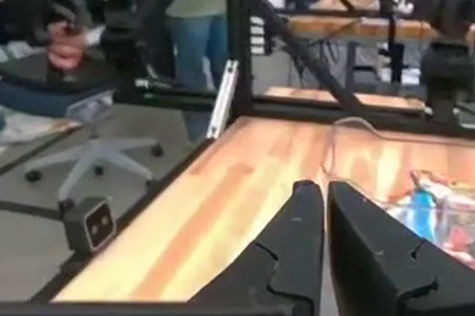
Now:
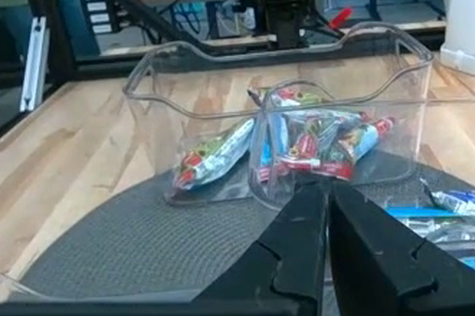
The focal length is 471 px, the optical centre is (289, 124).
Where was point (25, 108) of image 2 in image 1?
[211, 136]
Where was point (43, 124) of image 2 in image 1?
[227, 155]
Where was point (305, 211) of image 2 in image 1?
on the gripper
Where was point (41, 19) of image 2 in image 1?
[234, 62]
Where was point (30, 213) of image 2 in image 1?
[224, 240]
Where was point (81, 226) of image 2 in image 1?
hidden
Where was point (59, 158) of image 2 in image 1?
[241, 193]
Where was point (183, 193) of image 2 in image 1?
hidden
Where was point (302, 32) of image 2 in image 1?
[457, 110]
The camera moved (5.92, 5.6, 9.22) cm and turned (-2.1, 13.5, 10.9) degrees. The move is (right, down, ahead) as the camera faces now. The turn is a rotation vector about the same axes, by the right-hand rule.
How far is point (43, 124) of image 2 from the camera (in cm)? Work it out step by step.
In image 1: (227, 155)
Lens distortion: small
With the camera's turn undone = (227, 155) rotated by (2.1, -13.5, -10.9) degrees = (115, 162)
Shift in x = 115 − 43 = 72 px
Pixels from centre = 115 − 289 = -174 px
Depth = (focal length × move right − pixels from centre × move ahead) ÷ shift = (471 × 5.92 − (-174) × 9.22) ÷ 72 = (2788.32 − (-1604.28)) ÷ 72 = 4392.6 ÷ 72 = 61.0 cm
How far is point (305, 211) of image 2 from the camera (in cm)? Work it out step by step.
In image 1: it moves with the camera, so can't triangulate
Estimated depth ≈ 8.6 cm
